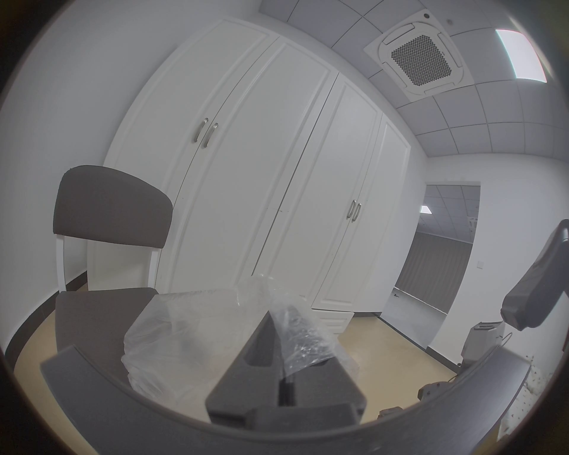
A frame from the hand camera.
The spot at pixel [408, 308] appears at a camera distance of 124.3 in.
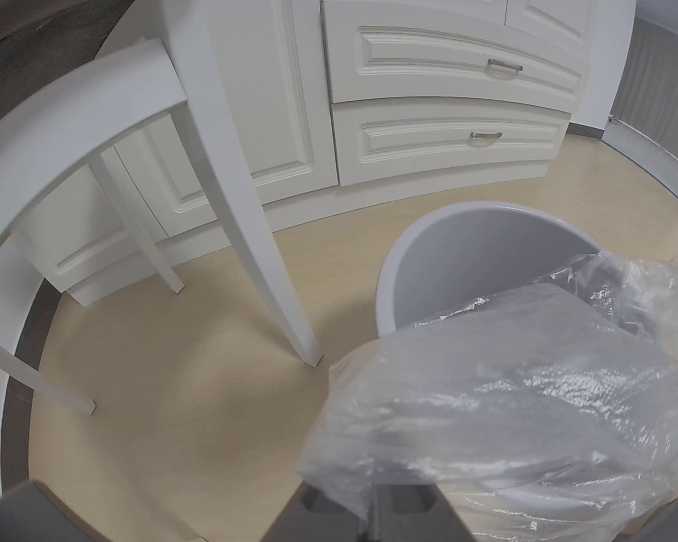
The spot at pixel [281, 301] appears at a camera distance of 9.1 in.
